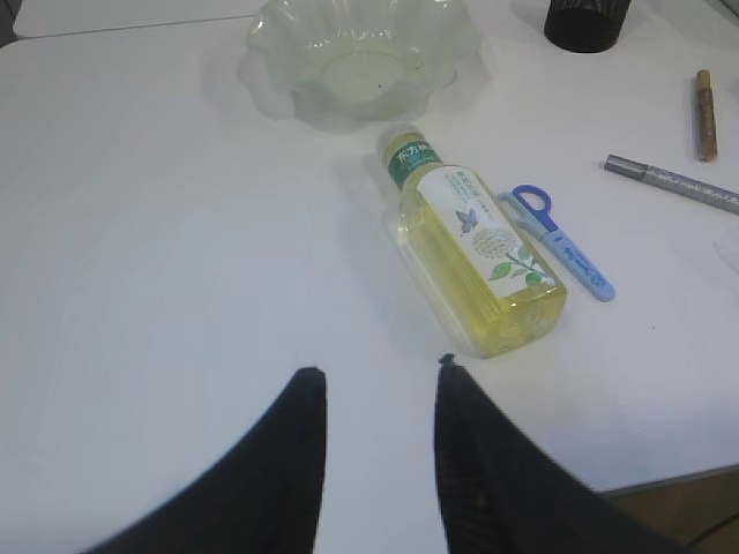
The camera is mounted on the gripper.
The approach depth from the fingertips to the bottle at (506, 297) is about 22 centimeters.
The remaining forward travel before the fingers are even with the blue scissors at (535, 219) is 34 centimeters.
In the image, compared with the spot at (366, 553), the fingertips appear higher.
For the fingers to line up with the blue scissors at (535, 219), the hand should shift 13 centimeters to the right.
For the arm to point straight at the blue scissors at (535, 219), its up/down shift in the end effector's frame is 6 centimeters down.
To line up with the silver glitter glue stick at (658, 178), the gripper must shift right.
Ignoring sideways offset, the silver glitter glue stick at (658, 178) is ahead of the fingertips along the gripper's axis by 38 centimeters.
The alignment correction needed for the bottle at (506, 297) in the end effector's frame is 8 centimeters to the right and 7 centimeters down.
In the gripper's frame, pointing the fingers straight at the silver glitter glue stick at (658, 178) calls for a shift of 24 centimeters to the right and 4 centimeters down.
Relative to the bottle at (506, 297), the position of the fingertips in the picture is lower.
